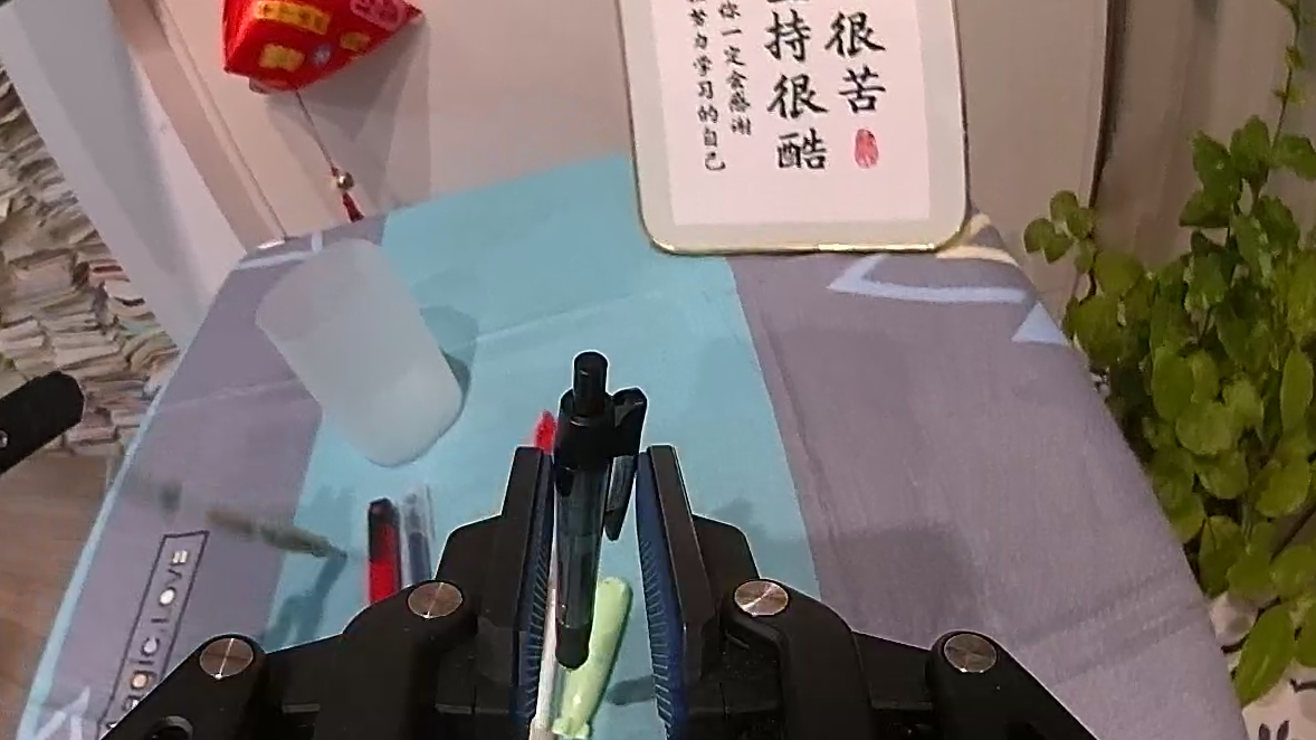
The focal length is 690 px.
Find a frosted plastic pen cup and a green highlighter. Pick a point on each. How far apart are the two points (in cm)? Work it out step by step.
Frosted plastic pen cup: at (346, 324), depth ≈ 29.5 cm
Green highlighter: at (582, 688), depth ≈ 22.0 cm
Difference in the image plane ≈ 16.7 cm
Depth difference = 29.5 - 22.0 = 7.5 cm
Straight-line distance = √(difference in the image plane² + depth difference²) = √(16.7² + 7.5²) = 18.3 cm
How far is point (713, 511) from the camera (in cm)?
27.4
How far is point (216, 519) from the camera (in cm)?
33.9
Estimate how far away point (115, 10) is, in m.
0.58
